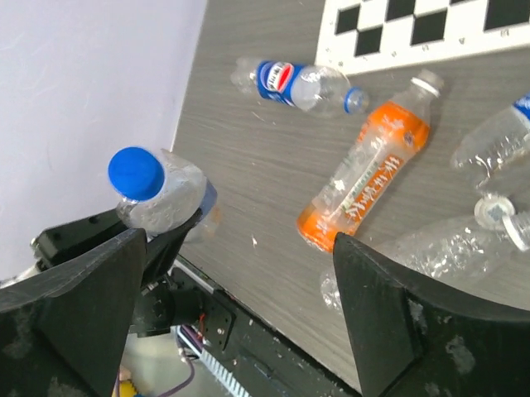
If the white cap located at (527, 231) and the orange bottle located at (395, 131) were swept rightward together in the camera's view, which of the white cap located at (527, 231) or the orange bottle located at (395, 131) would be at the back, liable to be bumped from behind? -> The orange bottle.
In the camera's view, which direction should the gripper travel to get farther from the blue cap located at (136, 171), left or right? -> Right.
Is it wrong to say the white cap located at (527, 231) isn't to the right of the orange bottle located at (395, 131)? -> Yes.
